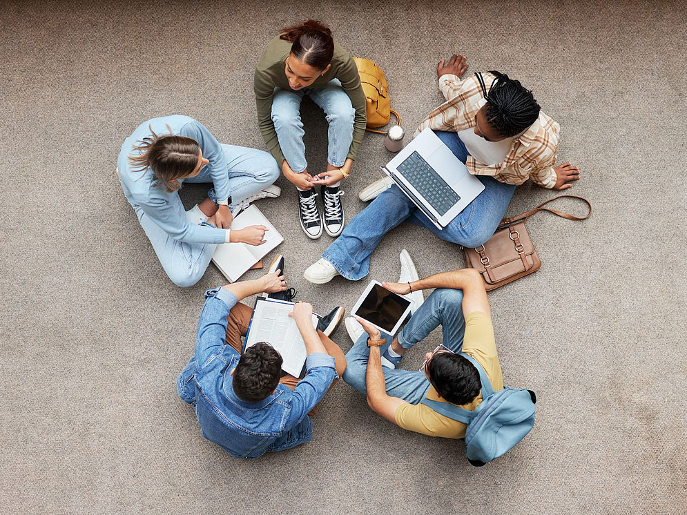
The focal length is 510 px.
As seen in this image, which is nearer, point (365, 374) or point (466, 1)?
point (365, 374)

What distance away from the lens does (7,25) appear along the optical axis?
253 cm

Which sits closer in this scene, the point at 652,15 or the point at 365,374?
the point at 365,374

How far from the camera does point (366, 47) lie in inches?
101

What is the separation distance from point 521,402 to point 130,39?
7.99ft

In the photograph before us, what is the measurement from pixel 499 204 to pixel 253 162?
1139 millimetres

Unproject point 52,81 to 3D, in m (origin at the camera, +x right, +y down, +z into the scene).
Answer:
(-1.44, -0.87, 2.51)

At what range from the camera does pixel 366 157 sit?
2525 mm

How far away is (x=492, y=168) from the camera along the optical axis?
84.4 inches

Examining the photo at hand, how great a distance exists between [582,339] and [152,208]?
201 centimetres

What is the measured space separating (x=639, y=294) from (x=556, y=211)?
555 mm

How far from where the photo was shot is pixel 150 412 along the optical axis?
2.36 m

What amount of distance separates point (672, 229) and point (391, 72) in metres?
1.57

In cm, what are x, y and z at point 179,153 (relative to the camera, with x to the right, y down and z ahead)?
(-59, -37, 183)

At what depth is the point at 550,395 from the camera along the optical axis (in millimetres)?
2376

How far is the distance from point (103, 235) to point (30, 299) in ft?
1.48

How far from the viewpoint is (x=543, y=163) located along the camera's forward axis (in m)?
2.09

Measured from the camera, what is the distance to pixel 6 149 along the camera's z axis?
2.48m

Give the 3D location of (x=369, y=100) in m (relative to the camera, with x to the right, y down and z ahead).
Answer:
(0.12, -0.73, 2.37)

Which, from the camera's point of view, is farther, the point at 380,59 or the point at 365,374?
the point at 380,59

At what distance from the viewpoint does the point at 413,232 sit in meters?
2.48
